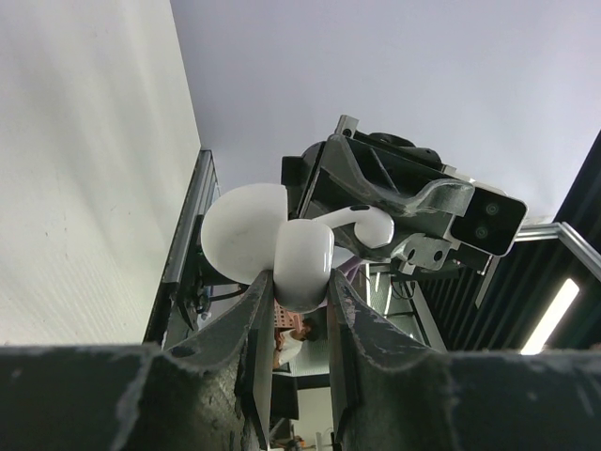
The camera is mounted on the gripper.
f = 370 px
Comparing the surface at (219, 259) and the surface at (349, 140), the smaller distance from the camera belongs to the surface at (219, 259).
Relative to the camera, the surface at (182, 122) is deeper than the surface at (374, 312) by 48.9 centimetres.
The segment joining the surface at (243, 158) and the surface at (349, 140) has a length of 63.7 centimetres.
The surface at (219, 259) and the surface at (182, 122) sit about 50.9 centimetres from each other.
In the real scene, the surface at (374, 312) and the surface at (577, 22) are separated by 86.2 centimetres, point to point.
From the viewpoint of this photo, the surface at (350, 100) is 74.7 centimetres away.
The camera sees the surface at (243, 158) at a depth of 81.2 centimetres.
